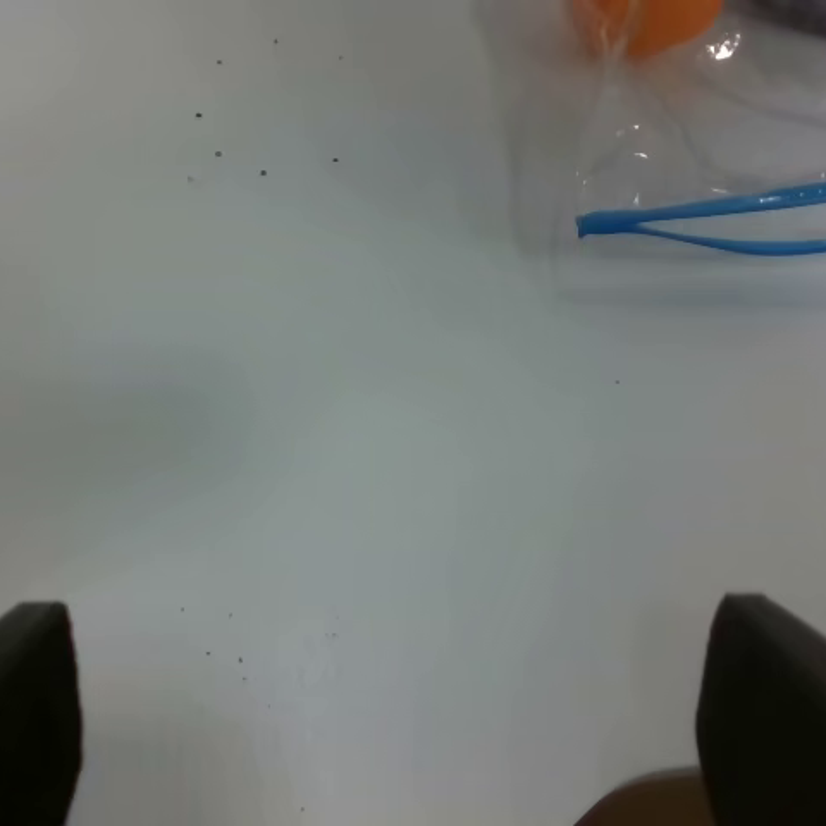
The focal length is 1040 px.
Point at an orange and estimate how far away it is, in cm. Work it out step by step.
Pixel: (649, 26)
Endpoints: (577, 29), (708, 29)
Size in pixels = 708 − 577 = 131 px
True size ≈ 4.3 cm
Distance = focal length × true size ÷ size in pixels = 1040 × 4.3 ÷ 131 = 34.1 cm
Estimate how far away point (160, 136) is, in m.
0.352
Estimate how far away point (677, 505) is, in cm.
32.8
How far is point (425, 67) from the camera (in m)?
0.360
